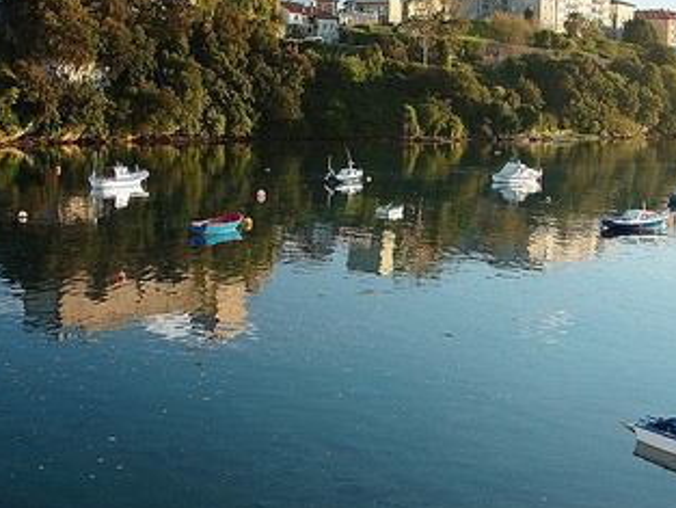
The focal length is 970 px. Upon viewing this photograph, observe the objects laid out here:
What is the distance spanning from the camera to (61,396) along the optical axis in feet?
83.3

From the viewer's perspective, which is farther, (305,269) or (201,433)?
(305,269)

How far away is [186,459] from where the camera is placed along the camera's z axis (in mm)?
21879

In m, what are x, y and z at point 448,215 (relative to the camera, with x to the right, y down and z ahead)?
(7.03, -2.52, 62.78)

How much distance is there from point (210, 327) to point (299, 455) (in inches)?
441

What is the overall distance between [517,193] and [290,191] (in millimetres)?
17848

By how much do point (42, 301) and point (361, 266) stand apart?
50.7 feet

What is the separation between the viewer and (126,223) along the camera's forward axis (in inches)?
2117

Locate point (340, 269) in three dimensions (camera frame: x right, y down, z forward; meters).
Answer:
(0.07, 0.68, 44.31)

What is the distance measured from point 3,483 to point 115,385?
6.38 m

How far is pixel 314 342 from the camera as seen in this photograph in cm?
3168

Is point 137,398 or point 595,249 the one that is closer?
point 137,398

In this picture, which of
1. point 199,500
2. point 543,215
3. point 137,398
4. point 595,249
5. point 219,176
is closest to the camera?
point 199,500

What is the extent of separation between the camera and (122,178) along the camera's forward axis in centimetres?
6628

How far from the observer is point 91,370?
2767 centimetres

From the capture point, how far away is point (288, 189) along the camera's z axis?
240 feet

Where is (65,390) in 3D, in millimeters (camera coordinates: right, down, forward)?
(-7322, 3655, 25896)

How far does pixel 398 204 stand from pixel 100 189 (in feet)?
65.2

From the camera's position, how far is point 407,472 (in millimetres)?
21866

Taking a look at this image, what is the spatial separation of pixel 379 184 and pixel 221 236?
30.2 metres

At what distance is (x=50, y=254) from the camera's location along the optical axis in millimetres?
44359

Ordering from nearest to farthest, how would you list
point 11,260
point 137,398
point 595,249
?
point 137,398 < point 11,260 < point 595,249

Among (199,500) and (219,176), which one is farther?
(219,176)
